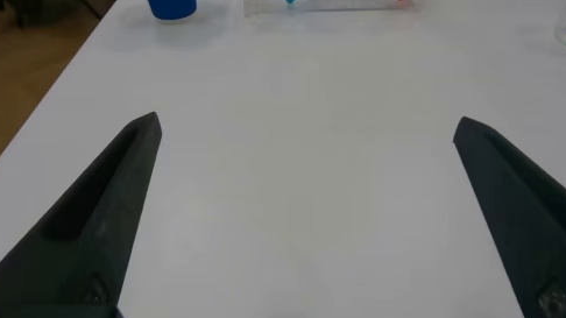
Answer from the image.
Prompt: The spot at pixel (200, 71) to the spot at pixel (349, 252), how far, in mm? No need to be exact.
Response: The direct distance between the spot at pixel (200, 71) and the spot at pixel (349, 252) works out to 255 mm.

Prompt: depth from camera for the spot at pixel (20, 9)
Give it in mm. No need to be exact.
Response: The spot at pixel (20, 9) lies at roughly 1966 mm from the camera.

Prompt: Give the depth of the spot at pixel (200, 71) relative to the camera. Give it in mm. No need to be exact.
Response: The spot at pixel (200, 71) appears at a camera distance of 404 mm.

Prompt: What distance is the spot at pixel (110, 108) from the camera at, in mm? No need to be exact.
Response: From the look of it, the spot at pixel (110, 108) is 363 mm from the camera.

